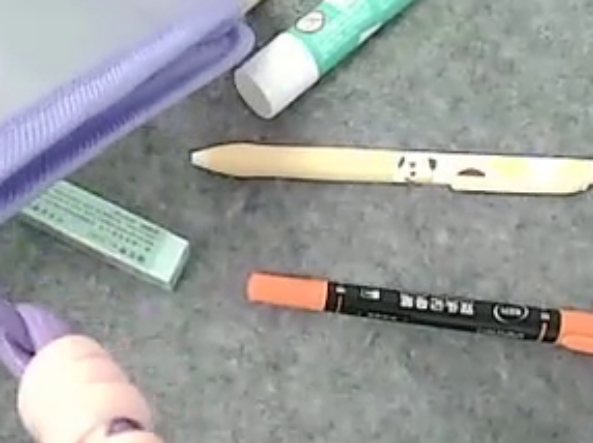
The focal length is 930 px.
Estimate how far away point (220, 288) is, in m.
0.319
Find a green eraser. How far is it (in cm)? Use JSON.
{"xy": [108, 232], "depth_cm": 30.7}
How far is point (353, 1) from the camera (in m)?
0.328
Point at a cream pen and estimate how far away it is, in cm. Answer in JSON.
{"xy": [409, 168], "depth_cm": 32.3}
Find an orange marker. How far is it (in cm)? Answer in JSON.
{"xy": [465, 313], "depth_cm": 30.8}
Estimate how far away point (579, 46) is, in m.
0.342
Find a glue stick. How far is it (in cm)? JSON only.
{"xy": [347, 15], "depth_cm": 32.6}
